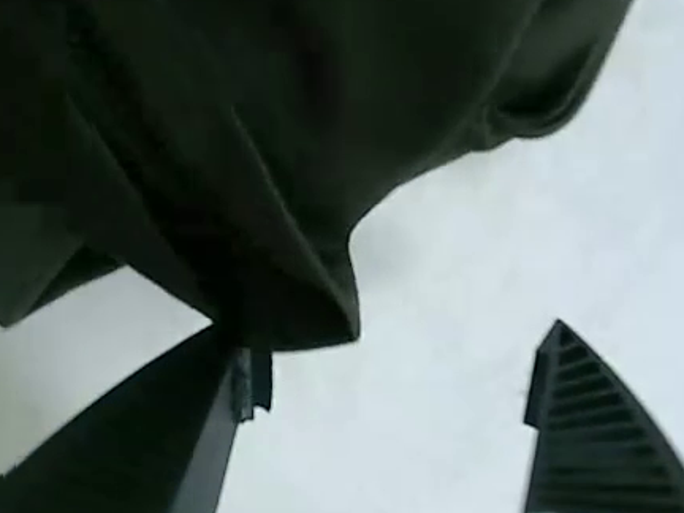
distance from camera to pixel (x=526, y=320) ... 15.8 centimetres
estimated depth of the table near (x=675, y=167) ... 13.6 centimetres
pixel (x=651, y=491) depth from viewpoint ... 8.7 centimetres
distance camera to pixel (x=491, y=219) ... 14.6 centimetres
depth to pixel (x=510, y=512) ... 19.2 centimetres
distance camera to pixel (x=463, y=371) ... 16.8 centimetres
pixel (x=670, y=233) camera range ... 14.4 centimetres
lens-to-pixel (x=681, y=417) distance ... 16.9 centimetres
